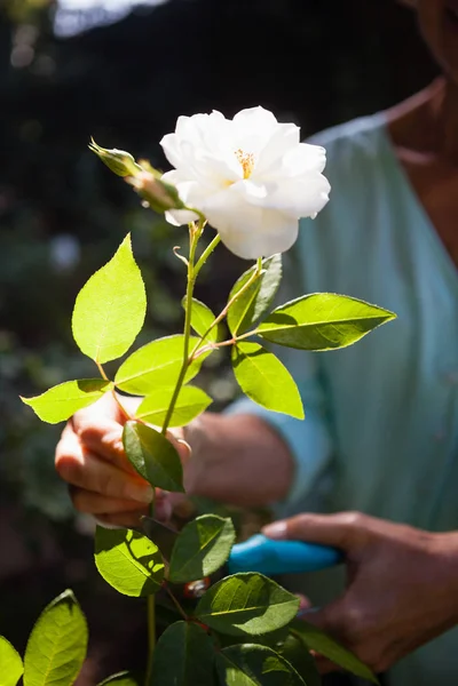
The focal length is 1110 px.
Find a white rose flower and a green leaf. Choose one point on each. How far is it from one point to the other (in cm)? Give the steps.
White rose flower: pixel (246, 178), depth: about 47.8 cm
Green leaf: pixel (322, 321), depth: about 50.4 cm
Offset across the image: about 7.0 cm
Depth offset = 50.4 - 47.8 = 2.6 cm
Straight-line distance = sqrt(offset across the image^2 + depth offset^2) = sqrt(7.0^2 + 2.6^2) = 7.5 cm
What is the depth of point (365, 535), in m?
0.715
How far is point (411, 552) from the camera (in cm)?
73.2
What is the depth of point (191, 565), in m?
0.516
